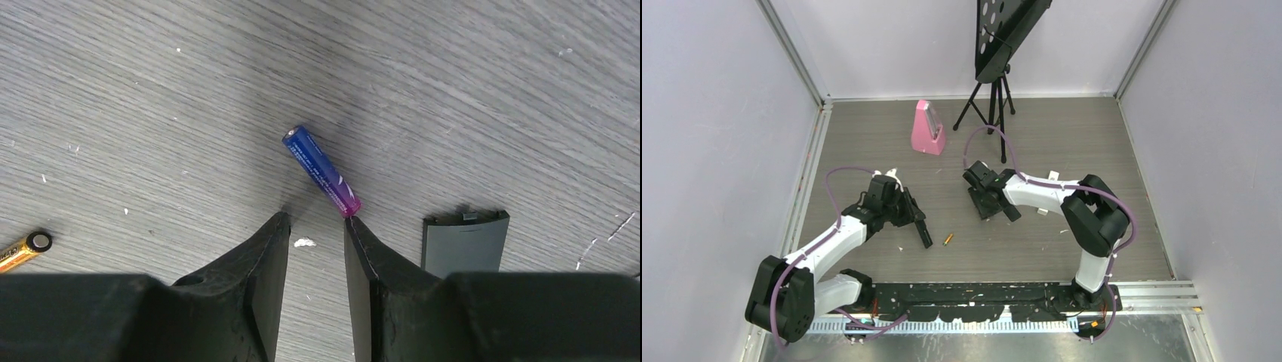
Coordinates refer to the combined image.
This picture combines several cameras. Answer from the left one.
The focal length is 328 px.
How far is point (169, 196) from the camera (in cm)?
14.4
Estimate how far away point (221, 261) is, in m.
0.088
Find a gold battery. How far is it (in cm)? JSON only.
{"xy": [21, 251], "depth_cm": 14.7}
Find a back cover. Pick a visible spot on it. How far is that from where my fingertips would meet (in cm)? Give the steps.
Where the fingertips would meet: at (314, 218), depth ~ 14.9 cm
Back cover: at (464, 244), depth ~ 15.3 cm
Ahead = object depth - fingertip depth = 15.3 - 14.9 = 0.4 cm
Right of the fingertips ~ 7.0 cm
Down from the fingertips ~ 1.3 cm
Distance = sqrt(ahead**2 + right**2 + down**2) = sqrt(0.4**2 + 7.0**2 + 1.3**2) = 7.1 cm
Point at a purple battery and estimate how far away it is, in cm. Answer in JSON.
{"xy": [321, 172], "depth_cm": 13.3}
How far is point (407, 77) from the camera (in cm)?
12.2
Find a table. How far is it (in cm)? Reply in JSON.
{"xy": [150, 91], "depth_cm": 12.2}
